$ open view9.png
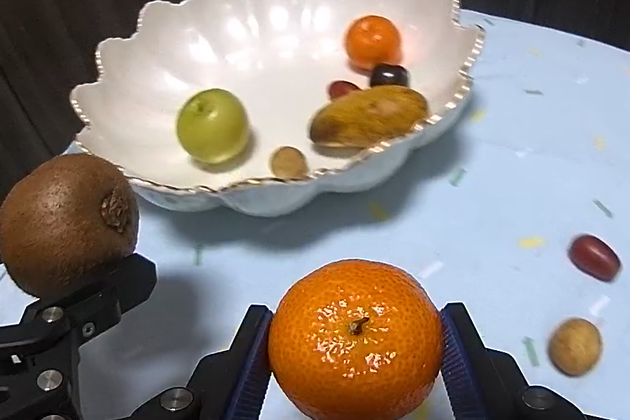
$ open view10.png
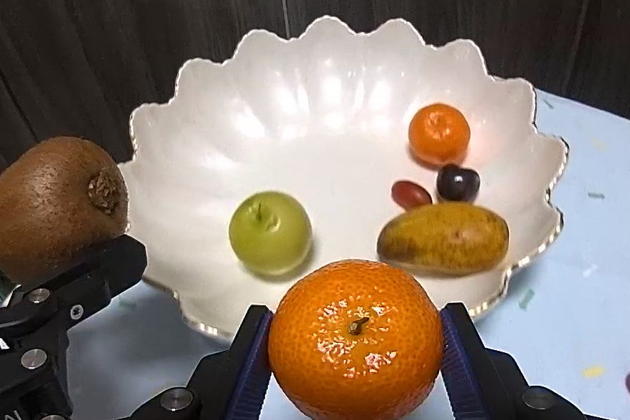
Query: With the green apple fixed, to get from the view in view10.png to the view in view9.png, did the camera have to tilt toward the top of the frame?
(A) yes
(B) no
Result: B
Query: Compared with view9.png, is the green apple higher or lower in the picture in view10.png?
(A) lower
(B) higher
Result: A
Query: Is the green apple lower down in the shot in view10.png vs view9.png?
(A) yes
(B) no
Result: A
